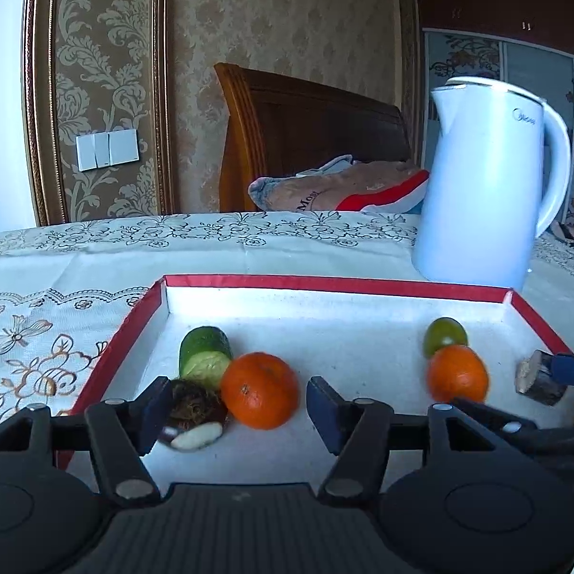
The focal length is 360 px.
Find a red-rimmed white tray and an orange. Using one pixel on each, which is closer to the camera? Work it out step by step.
Red-rimmed white tray: at (353, 333), depth ≈ 26.6 cm
Orange: at (260, 386), depth ≈ 17.5 cm
Comparison: 17.5 < 26.6
Closer: orange
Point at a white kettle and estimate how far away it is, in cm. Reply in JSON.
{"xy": [483, 212], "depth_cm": 29.4}
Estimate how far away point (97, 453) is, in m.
0.071
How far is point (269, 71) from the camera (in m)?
1.204
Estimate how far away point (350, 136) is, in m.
1.568
